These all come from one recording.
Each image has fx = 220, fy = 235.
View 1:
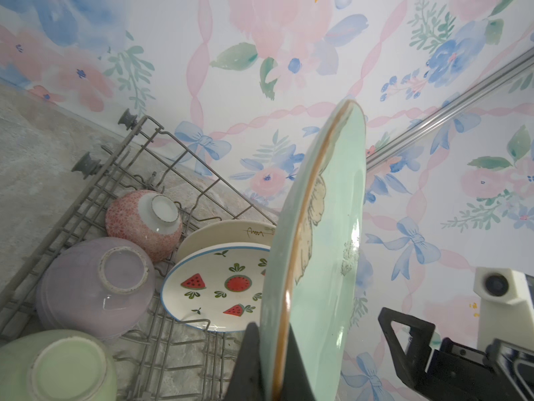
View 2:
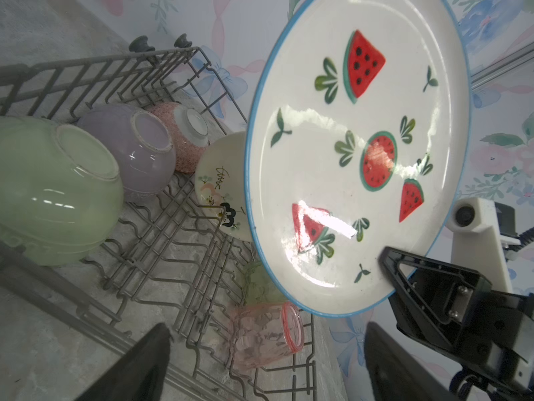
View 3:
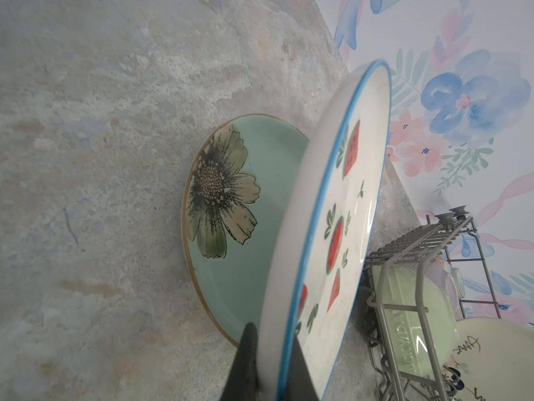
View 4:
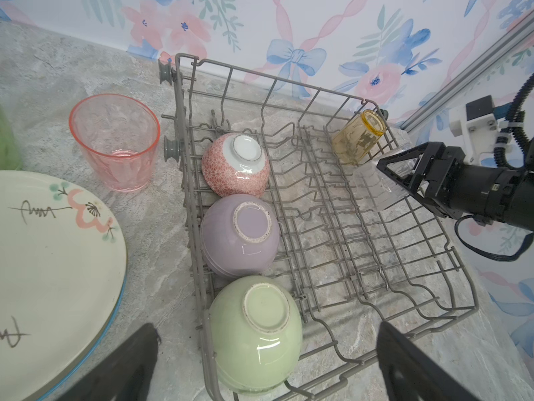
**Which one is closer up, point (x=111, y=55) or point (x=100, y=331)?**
It's point (x=100, y=331).

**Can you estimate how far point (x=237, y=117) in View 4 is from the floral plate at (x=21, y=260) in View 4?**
About 36.5 cm.

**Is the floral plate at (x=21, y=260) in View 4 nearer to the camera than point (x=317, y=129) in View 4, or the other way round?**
I'd say the floral plate at (x=21, y=260) in View 4.

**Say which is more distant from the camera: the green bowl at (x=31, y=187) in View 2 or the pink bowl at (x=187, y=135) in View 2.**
The pink bowl is the farther one.

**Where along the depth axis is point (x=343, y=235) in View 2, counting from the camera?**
Roughly 17.1 cm from the viewpoint.

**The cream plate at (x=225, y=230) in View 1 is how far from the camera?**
31.4 cm or so.

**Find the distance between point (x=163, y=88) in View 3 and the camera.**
About 17.5 cm.

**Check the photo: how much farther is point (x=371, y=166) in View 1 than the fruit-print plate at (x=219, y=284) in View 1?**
Looks like 48.5 cm.

